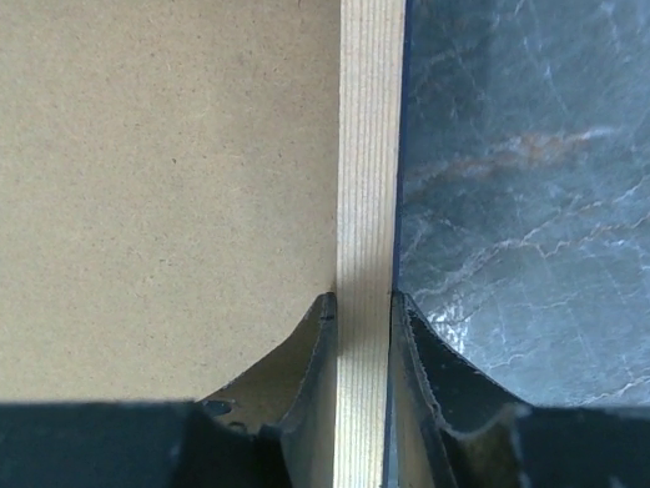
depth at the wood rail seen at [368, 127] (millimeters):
138
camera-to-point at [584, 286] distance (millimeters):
181
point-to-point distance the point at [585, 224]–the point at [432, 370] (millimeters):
115
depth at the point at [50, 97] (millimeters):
179
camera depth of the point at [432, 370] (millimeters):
88
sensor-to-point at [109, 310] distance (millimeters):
196
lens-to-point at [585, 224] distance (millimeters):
175
